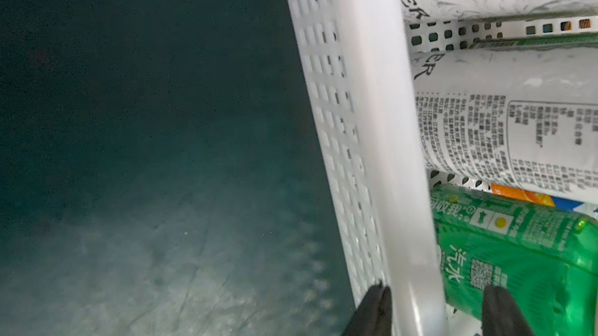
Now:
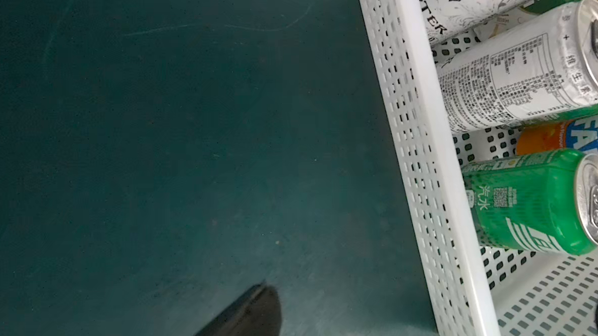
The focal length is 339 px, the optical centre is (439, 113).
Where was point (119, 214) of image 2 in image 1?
out of view
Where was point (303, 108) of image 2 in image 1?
[155, 146]
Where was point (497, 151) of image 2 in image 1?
hidden
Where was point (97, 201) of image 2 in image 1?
out of view
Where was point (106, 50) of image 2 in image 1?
out of view
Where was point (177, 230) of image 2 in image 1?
out of view
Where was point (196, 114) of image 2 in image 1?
out of view
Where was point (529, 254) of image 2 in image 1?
hidden
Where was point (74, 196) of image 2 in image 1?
out of view
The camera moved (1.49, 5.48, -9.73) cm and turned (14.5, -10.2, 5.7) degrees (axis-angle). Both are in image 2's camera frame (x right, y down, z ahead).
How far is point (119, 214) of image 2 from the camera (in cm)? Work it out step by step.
Same point in image 1: out of view, so can't triangulate
Depth ≈ 16.3 cm
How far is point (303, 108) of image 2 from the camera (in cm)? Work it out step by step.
Same point in image 1: (155, 146)
Lens distortion: small
Corrected for the turn = (155, 146) rotated by (-14.5, 10.2, -5.7) degrees = (240, 251)
Parallax in y = 251 - 108 = 143 px
Pixels from centre = 251 - 113 = 138 px
Depth = (focal length · move down - pixels from centre · move ahead) / parallax = (339 · 5.48 - 138 · (-9.73)) / 143 = (1857.72 - (-1342.74)) / 143 = 3200.46 / 143 = 22.4 cm
